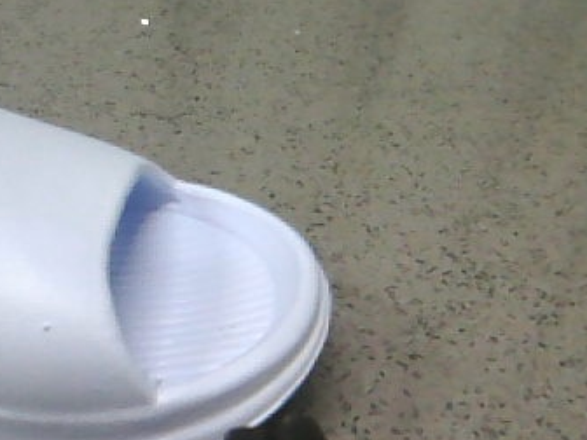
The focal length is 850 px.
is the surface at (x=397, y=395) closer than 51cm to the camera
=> yes
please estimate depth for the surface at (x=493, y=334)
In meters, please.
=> The camera is 0.232m from the surface at (x=493, y=334).
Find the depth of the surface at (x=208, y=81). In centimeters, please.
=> The surface at (x=208, y=81) sits about 35.8cm away.
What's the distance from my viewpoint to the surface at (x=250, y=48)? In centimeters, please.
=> 39.7cm from the camera.
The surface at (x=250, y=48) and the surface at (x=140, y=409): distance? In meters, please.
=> My estimate is 0.262m.
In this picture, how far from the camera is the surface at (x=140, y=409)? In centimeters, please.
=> It's about 16.2cm away.
